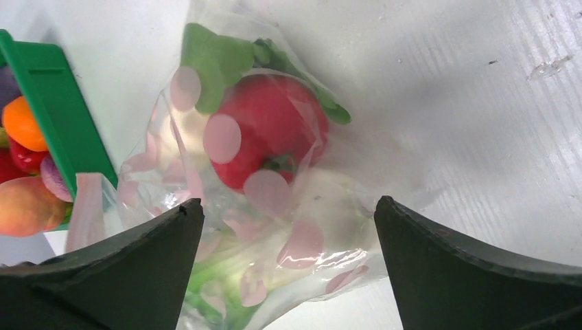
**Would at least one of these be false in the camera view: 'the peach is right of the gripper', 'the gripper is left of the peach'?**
Yes.

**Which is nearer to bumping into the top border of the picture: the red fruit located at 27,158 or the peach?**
The red fruit.

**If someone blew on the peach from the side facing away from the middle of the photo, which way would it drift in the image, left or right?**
Right.

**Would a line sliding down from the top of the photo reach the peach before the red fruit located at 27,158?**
No.

